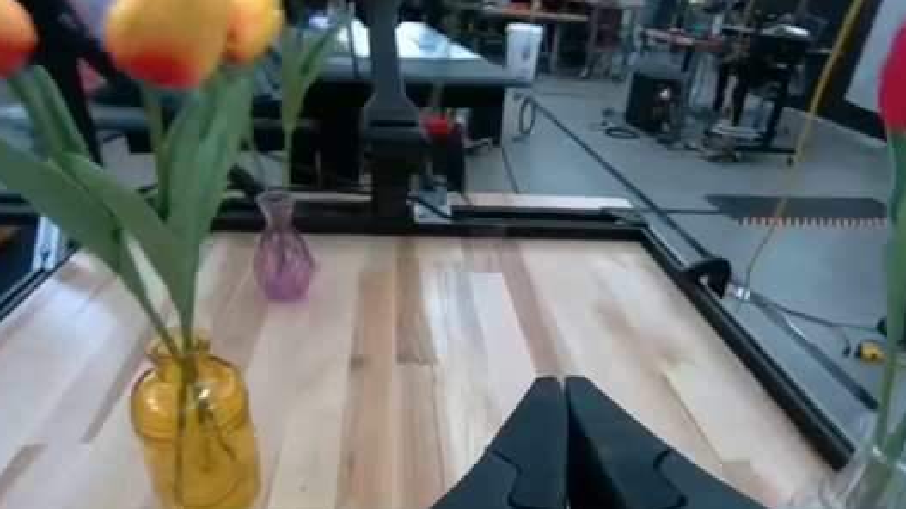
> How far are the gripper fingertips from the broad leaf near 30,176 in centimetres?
22.2 centimeters
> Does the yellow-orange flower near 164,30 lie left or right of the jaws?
left
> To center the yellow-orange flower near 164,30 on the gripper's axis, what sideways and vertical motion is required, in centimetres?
12.8 centimeters to the left, then 7.9 centimeters up
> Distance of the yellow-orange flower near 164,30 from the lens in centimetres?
18.7 centimeters
